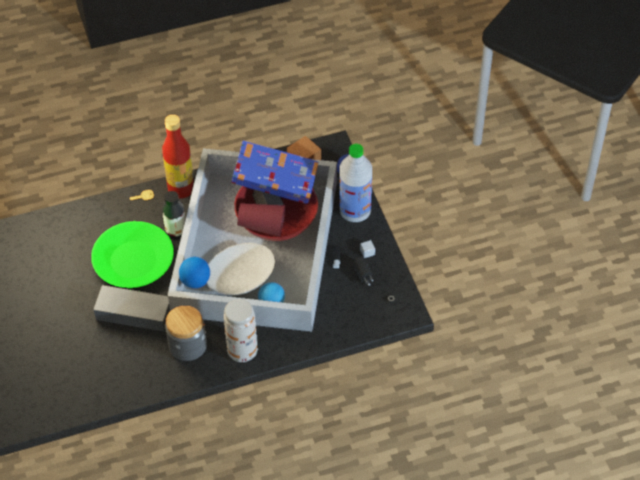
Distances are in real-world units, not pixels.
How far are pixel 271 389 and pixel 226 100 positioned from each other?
1066 millimetres

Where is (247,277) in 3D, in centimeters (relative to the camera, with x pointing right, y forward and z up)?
(-15.4, 313.4, -8.0)

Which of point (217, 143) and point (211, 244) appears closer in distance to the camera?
point (211, 244)

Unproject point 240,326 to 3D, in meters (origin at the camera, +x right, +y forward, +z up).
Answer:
(-0.158, 2.926, -0.172)

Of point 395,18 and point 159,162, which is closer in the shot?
point 159,162

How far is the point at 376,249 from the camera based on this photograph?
3.202 m

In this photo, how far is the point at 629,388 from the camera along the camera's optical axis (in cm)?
400.3

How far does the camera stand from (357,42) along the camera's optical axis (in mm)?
4783

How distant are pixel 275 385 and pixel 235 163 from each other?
929 mm

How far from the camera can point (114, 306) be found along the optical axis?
307.1 cm

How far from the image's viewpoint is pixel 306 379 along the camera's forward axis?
402.7cm

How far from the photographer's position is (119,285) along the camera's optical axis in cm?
312.0

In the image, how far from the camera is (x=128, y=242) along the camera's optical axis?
3.213m

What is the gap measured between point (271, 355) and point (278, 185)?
384mm

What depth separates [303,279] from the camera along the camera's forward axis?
3153 millimetres

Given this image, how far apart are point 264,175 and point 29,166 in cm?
150.6

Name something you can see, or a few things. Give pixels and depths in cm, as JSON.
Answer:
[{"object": "plate", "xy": [132, 254], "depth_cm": 319.4}, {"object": "ball", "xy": [194, 272], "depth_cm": 303.7}]

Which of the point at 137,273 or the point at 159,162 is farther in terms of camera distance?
the point at 159,162
